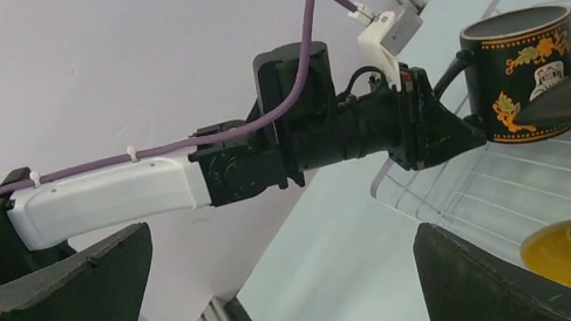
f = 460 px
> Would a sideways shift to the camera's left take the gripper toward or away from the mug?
away from
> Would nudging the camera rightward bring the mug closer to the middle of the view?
yes
